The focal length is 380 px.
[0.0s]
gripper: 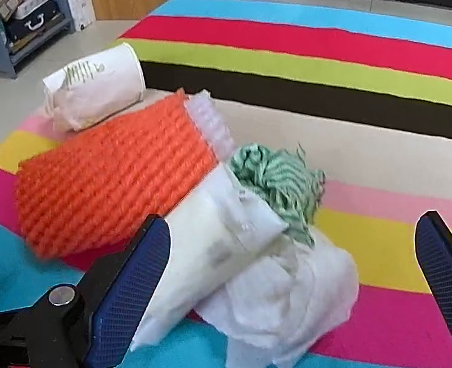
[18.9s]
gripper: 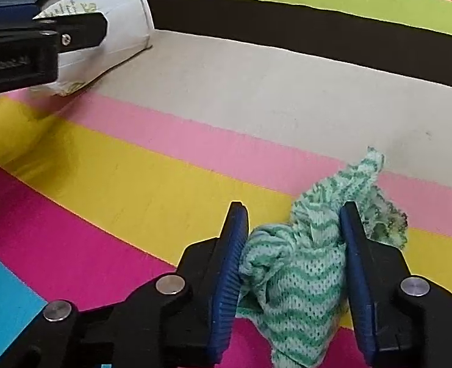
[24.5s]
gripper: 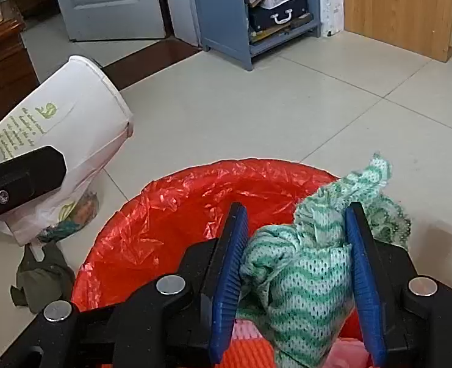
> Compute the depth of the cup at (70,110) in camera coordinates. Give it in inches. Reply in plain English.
Its depth is about 6.3 in.
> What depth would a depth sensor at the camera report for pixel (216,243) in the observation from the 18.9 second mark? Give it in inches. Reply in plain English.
Close to 4.0 in.
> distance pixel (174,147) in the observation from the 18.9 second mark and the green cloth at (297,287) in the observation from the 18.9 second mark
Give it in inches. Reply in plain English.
Just about 4.0 in.
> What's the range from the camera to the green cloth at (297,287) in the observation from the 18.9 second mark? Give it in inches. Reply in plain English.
4.0 in from the camera.
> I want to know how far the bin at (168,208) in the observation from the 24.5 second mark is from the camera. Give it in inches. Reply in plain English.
It's roughly 13.4 in from the lens.
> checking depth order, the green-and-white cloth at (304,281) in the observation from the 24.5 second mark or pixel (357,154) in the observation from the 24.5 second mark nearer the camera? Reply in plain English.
The green-and-white cloth at (304,281) in the observation from the 24.5 second mark is closer.
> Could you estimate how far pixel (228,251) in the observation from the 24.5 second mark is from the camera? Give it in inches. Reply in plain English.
3.9 in, roughly.
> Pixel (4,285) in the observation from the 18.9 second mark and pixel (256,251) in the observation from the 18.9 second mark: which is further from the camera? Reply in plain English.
Pixel (4,285) in the observation from the 18.9 second mark.
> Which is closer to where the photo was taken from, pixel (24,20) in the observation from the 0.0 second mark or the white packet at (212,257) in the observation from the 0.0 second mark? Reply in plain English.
The white packet at (212,257) in the observation from the 0.0 second mark is nearer the lens.
